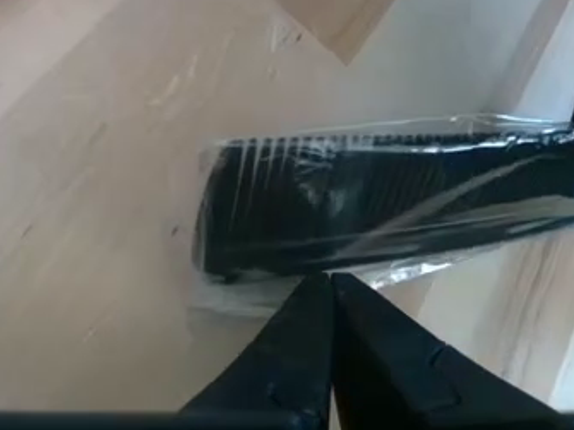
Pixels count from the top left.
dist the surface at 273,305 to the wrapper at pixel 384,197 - 3.1 cm.
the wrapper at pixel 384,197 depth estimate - 11.0 cm.
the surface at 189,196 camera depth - 9.4 cm.
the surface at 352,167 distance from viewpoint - 10.8 cm.
